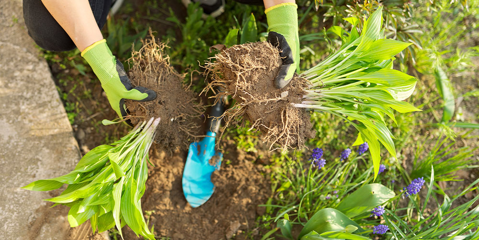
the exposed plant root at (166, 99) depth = 596 mm
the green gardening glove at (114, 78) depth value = 554 mm
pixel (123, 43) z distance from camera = 715 mm
